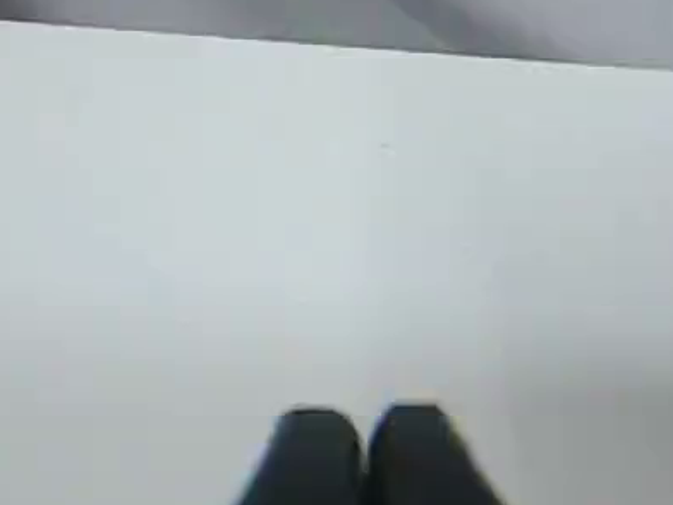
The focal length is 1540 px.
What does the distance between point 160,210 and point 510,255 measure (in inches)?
5.04

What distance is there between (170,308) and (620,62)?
0.902 m

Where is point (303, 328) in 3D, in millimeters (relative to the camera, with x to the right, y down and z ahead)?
(-11, 25, 506)

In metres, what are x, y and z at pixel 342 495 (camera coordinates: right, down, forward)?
(0.000, 0.016, 0.101)

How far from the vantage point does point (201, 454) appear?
0.447 m

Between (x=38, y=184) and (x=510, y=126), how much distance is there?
0.652 feet

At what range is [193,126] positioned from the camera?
0.627 m

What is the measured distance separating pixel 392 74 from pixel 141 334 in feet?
0.759

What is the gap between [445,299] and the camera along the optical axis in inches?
20.71

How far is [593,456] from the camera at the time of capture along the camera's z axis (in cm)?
45.9

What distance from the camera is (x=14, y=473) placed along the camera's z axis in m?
0.435

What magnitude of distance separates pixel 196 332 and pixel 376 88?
0.666 ft

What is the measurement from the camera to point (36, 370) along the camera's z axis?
1.564 ft

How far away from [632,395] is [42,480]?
0.182m

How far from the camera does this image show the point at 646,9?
131.3 cm

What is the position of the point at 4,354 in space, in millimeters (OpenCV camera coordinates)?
(-103, 31, 482)

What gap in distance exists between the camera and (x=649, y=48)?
4.381 feet

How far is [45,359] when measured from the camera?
1.582ft
